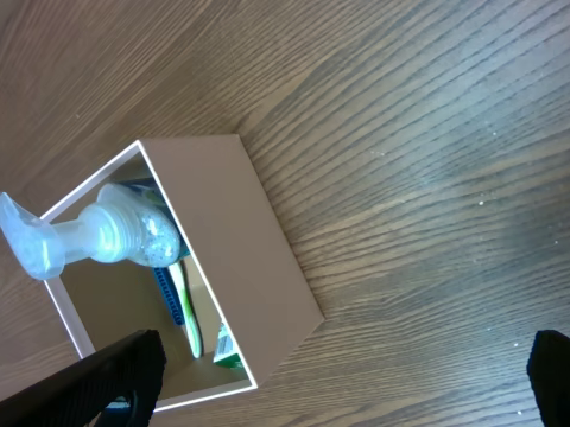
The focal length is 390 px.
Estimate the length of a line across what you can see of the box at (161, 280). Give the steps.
Actual size ≈ 21.4 cm
Endpoints: (65, 325), (278, 226)
Size in pixels = √((278 − 65)² + (325 − 226)²) = 235 px
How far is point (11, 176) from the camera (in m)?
0.519
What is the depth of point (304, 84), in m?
0.312
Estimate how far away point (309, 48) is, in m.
0.304
